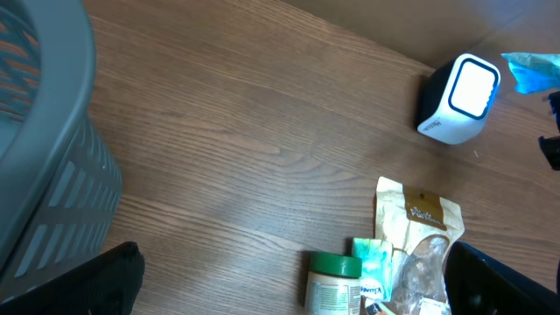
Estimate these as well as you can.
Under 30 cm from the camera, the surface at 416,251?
nope
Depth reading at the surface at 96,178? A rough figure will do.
24 cm
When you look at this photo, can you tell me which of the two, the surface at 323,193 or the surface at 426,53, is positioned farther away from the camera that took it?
the surface at 426,53
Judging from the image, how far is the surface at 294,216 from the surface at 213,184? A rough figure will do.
12 cm
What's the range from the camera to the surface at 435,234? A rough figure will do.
43 cm
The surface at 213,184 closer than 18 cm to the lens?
nope
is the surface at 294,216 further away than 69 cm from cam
nope
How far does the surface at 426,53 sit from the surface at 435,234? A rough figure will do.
32 cm
